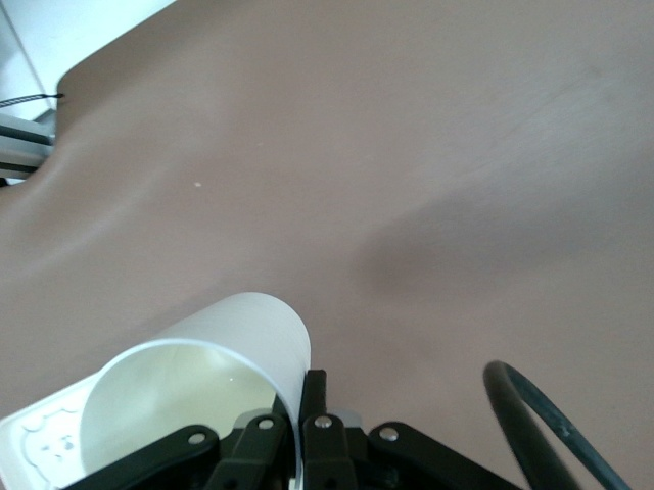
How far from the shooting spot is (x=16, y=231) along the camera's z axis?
37.0 centimetres

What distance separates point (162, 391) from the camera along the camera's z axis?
0.165 m

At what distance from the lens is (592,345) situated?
0.944 feet

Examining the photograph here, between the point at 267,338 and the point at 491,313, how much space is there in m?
0.216

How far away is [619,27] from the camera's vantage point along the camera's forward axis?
0.271 m

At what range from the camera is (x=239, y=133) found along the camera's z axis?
12.84 inches

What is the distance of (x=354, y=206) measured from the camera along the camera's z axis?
0.313 meters

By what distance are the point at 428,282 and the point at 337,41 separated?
0.201 meters

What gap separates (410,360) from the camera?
1.027 feet

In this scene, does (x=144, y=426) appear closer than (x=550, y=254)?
Yes

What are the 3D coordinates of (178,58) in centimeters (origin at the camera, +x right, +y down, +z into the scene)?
(-12.8, -15.9, 33.1)

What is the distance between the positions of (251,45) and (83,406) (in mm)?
290

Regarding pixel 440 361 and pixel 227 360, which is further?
pixel 440 361

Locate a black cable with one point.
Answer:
(541, 409)

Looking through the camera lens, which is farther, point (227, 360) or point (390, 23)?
point (390, 23)

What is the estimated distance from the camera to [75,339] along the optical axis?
370mm

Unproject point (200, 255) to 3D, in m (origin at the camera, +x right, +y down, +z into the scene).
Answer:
(-0.111, 0.008, 0.340)

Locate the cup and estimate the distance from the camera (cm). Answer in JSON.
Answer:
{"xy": [204, 379], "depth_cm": 18.9}

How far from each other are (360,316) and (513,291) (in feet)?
0.387
